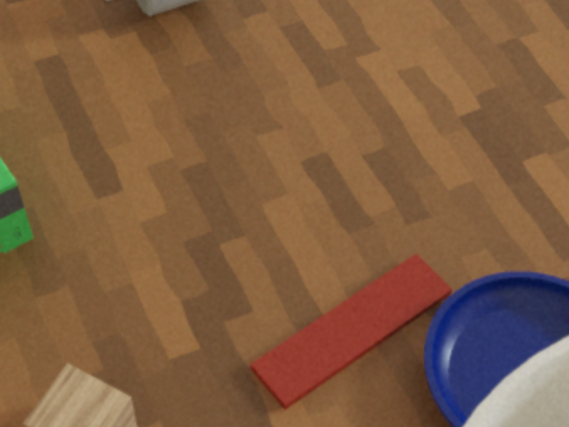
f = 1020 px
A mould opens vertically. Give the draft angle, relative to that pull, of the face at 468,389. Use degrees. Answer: 90
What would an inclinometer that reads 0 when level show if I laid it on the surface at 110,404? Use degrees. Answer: 0
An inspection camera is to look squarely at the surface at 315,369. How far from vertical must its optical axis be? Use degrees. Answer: 1
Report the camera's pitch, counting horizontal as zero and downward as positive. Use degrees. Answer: 54
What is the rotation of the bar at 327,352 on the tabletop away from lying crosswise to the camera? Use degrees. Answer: 38
